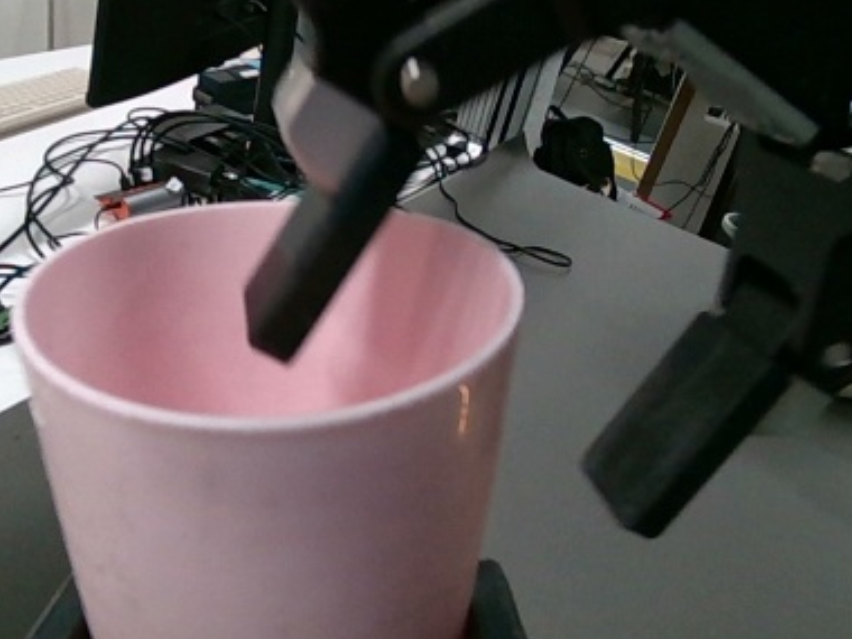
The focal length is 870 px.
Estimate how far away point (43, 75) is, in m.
1.381
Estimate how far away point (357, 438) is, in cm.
9.1
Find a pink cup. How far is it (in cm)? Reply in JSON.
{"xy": [272, 521], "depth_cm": 9.4}
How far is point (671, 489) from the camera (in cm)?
16.4
